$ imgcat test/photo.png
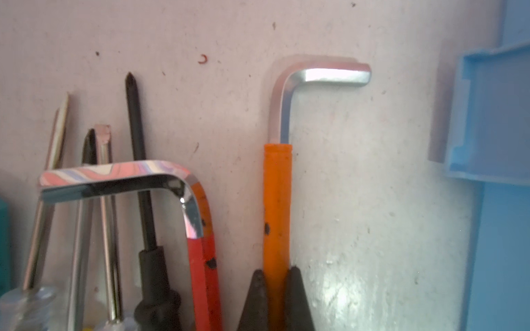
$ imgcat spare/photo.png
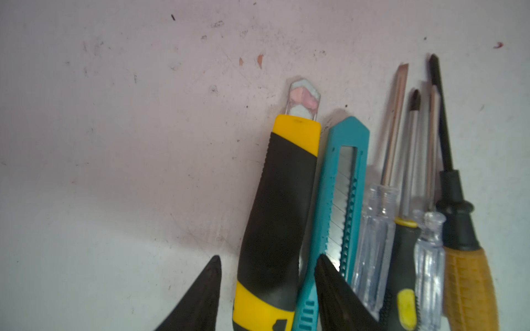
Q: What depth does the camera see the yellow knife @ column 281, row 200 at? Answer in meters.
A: 0.111
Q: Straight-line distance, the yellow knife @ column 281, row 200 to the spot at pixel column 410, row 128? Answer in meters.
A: 0.092
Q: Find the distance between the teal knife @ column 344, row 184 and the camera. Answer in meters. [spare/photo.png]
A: 0.120
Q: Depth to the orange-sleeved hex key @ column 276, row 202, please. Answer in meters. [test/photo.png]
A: 0.089
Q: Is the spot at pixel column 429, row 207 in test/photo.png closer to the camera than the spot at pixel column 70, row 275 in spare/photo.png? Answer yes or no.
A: yes
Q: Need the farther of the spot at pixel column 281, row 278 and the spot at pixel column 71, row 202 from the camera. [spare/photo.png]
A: spot at pixel column 71, row 202
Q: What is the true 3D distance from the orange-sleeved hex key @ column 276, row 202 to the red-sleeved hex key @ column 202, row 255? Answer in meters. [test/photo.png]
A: 0.034
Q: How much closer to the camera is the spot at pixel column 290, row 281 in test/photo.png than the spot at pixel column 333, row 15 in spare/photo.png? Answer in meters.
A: 0.028
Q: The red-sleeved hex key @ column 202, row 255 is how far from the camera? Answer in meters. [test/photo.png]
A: 0.090
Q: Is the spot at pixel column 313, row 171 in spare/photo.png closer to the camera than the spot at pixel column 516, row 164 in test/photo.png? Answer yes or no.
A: no
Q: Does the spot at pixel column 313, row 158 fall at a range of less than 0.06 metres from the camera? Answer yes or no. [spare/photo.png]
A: no
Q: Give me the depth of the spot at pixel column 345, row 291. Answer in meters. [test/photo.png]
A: 0.103
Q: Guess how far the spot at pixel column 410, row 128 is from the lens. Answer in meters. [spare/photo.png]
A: 0.116
